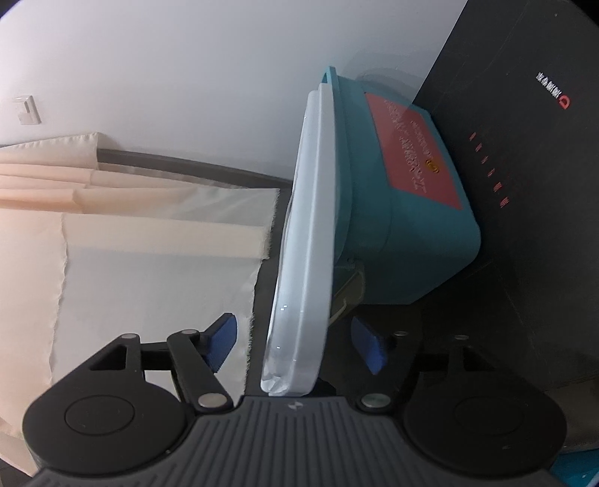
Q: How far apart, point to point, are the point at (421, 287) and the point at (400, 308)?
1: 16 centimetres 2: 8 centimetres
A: 2
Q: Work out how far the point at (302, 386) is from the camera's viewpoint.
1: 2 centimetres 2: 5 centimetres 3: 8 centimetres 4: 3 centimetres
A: 3
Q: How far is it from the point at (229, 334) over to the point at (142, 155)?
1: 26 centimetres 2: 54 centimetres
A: 2
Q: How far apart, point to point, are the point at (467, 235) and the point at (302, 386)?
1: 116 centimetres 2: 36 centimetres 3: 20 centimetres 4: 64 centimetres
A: 3
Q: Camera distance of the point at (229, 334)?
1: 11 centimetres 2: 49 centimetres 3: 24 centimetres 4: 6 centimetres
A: 1
